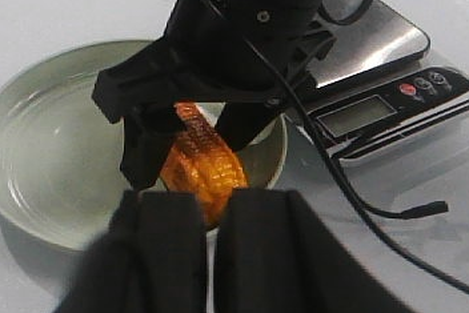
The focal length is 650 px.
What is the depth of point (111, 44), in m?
0.49
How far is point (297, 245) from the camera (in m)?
0.09
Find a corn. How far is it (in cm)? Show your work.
Location: (203, 168)
Opposite edges: (168, 186), (224, 142)
Span in the image = sqrt((224 - 168)^2 + (186 - 142)^2) = 71 px
Physical span: about 4.2 cm
Depth = focal length * physical span / span in the image = 650 * 4.2 / 71 = 38.5 cm
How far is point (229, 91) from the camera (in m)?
0.33
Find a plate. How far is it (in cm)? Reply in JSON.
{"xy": [45, 148], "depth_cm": 42.9}
